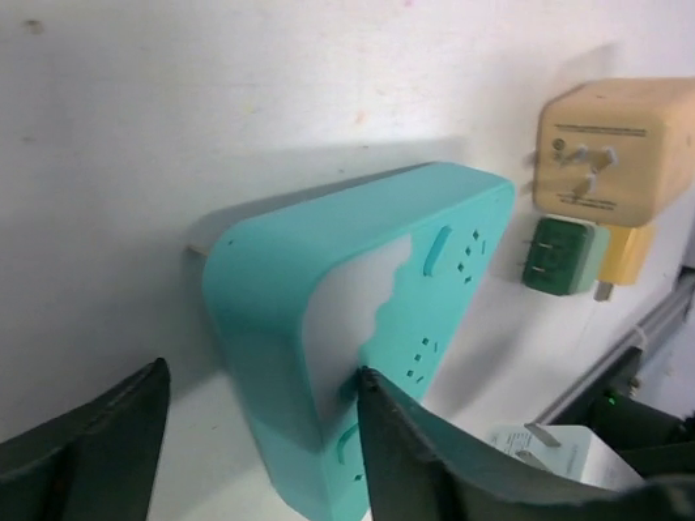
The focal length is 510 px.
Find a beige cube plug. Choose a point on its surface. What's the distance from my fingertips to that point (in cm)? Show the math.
Where the fingertips would meet: pixel (262, 377), depth ≈ 14.9 cm
Beige cube plug: pixel (619, 140), depth ≈ 22.8 cm
Ahead = object depth - fingertip depth = 22.8 - 14.9 = 7.9 cm
Right of the fingertips ≈ 15.8 cm
Down from the fingertips ≈ -9.7 cm
Distance = √(ahead² + right² + down²) = √(7.9² + 15.8² + (-9.7)²) = 20.2 cm
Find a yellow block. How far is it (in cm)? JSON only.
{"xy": [629, 247], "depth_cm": 33.3}
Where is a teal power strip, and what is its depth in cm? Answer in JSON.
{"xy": [335, 284], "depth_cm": 12.0}
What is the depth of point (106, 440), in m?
0.095
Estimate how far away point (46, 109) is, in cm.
11.2
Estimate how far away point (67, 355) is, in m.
0.134
